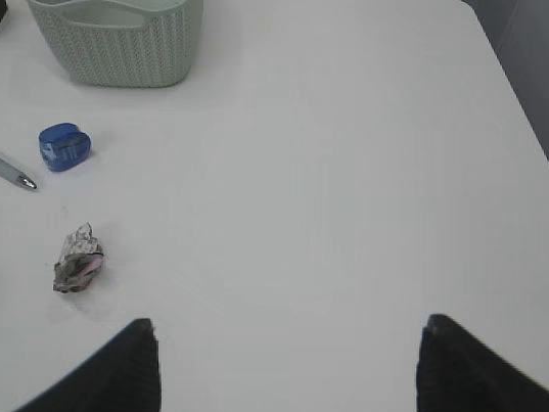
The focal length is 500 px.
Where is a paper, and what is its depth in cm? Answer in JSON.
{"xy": [79, 265], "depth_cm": 35.5}
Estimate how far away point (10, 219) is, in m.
0.40
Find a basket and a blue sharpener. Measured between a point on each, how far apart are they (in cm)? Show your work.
Basket: pixel (110, 43), depth ≈ 46.1 cm
Blue sharpener: pixel (65, 145), depth ≈ 42.6 cm
Offset across the image ≈ 10.2 cm
Depth offset = 46.1 - 42.6 = 3.5 cm
Straight-line distance = √(offset across the image² + depth offset²) = √(10.2² + 3.5²) = 10.8 cm
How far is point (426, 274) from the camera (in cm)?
40.3
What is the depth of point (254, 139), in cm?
48.4
